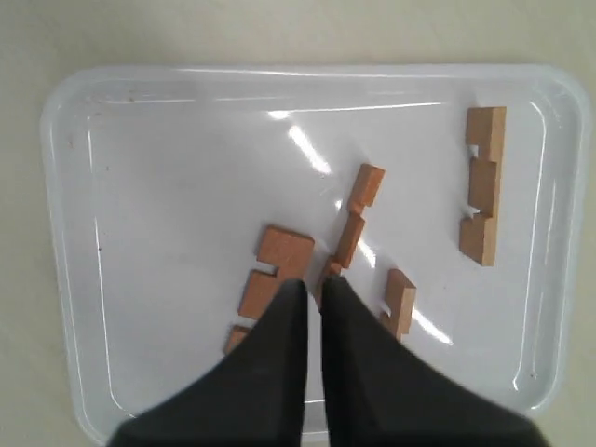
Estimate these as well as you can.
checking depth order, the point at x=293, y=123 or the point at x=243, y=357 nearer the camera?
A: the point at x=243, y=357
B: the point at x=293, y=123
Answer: A
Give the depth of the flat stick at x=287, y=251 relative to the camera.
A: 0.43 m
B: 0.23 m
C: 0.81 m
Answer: B
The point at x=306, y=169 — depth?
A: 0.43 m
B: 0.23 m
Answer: B
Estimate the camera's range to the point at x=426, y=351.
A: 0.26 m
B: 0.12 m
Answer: A
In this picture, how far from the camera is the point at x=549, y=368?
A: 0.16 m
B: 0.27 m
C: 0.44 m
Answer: B
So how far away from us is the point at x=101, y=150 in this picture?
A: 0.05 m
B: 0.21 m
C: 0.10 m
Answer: B
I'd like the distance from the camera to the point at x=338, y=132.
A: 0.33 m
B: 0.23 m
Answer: B
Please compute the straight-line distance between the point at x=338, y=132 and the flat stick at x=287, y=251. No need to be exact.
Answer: 0.06 m
